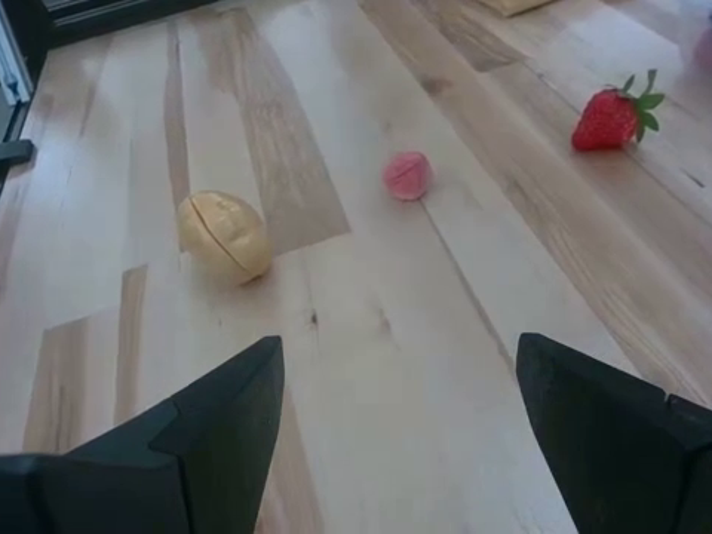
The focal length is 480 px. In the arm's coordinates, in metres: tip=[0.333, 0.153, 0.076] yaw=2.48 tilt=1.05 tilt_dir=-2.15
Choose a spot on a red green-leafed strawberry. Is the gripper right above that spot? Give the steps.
Red green-leafed strawberry: pixel (610, 120)
Where the gripper would land: (419, 478)
Offset right in the image ≈ 0.122 m
Offset up in the image ≈ 0.177 m
Image right, in the arm's axes = (cos(yaw), sin(yaw)) = (cos(2.48), sin(2.48)) = (-0.789, 0.614)
Image up, in the arm's axes = (-sin(yaw), cos(yaw)) = (-0.614, -0.789)
Move = offset right × image right + offset up × image up = 0.122 × (-0.789, 0.614) + 0.177 × (-0.614, -0.789) = (-0.205, -0.065) m
Target = tip + move = (0.333, 0.153) + (-0.205, -0.065) = (0.128, 0.088) m
Distance to move = √((-0.205)² + (-0.065)²) = 0.215 m
Lined up (within 0.02 m)? 0.215 ≥ 0.02, so no
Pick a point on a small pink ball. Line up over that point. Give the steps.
Small pink ball: pixel (408, 175)
Where the gripper would land: (419, 478)
Offset right in the image ≈ 0.008 m, after correcting for the viewing angle (in raw pixels, the point is left of the landing spot)
Offset up in the image ≈ 0.157 m
Image right, in the arm's axes = (cos(yaw), sin(yaw)) = (cos(2.48), sin(2.48)) = (-0.789, 0.614)
Image up, in the arm's axes = (-sin(yaw), cos(yaw)) = (-0.614, -0.789)
Move = offset right × image right + offset up × image up = 0.008 × (-0.789, 0.614) + 0.157 × (-0.614, -0.789) = (-0.103, -0.119) m
Target = tip + move = (0.333, 0.153) + (-0.103, -0.119) = (0.230, 0.034) m
Distance to move = √((-0.103)² + (-0.119)²) = 0.157 m
Lined up to begin with (within 0.02 m)? 0.157 ≥ 0.02, so no
